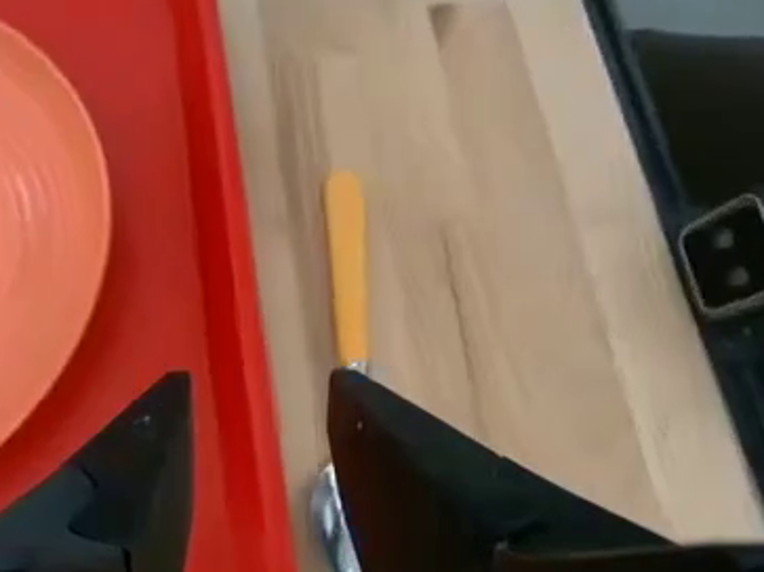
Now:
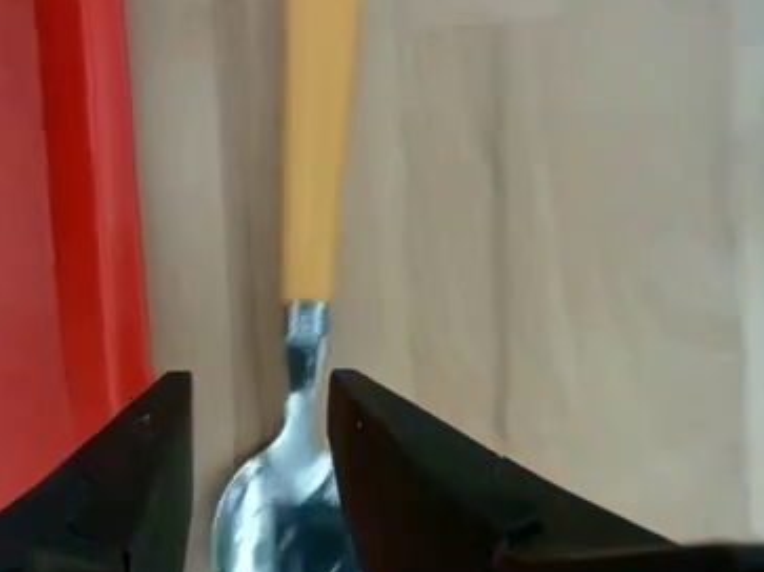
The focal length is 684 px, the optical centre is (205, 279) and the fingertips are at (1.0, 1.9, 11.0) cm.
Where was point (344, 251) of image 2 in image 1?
[374, 346]
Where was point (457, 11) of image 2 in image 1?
[420, 214]
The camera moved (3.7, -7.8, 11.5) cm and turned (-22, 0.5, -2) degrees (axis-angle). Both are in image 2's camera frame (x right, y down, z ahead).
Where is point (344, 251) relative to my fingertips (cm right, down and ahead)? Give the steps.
Match in image 1: (374, 346)
Lens distortion: small
Corrected for the turn = (374, 346) rotated by (22, -0.5, 2) degrees = (376, 84)
Parallax in y = 84 - 251 = -167 px
Pixels from centre = 84 - 279 = -195 px
Depth = (focal length × move down - pixels from centre × move ahead) / parallax = (684 × (-7.8) - (-195) × 11.5) / (-167) = (-5335.2 - (-2242.5)) / (-167) = -3092.7 / (-167) = 18.5 cm
Right of the camera = (x - centre x) × depth / focal length = (344 - 205) × 18.5 / 684 = 3.8 cm
Down from the camera = (y - centre y) × depth / focal length = (251 - 279) × 18.5 / 684 = -0.8 cm
Offset = (right, down, depth) - fingertips = (3.8, -0.8, 18.5) - (1.0, 1.9, 11.0) = (2.8, -2.7, 7.5) cm
Would closing now pinch that exact spot? no
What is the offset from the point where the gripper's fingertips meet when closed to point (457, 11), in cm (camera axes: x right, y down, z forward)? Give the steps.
Match in image 1: (420, 214)
Lens distortion: small
Corrected for the turn = (420, 214) rotated by (22, -0.5, 2) degrees = (446, -66)
Parallax in y = -66 - 11 = -77 px
Pixels from centre = -66 - 279 = -345 px
Depth = (focal length × move down - pixels from centre × move ahead) / parallax = (684 × (-7.8) - (-345) × 11.5) / (-77) = (-5335.2 - (-3967.5)) / (-77) = -1367.7 / (-77) = 17.8 cm
Right of the camera = (x - centre x) × depth / focal length = (457 - 205) × 17.8 / 684 = 6.6 cm
Down from the camera = (y - centre y) × depth / focal length = (11 - 279) × 17.8 / 684 = -7.0 cm
Offset = (right, down, depth) - fingertips = (6.6, -7.0, 17.8) - (1.0, 1.9, 11.0) = (5.6, -8.9, 6.8) cm
Would closing now pinch that exact spot? no
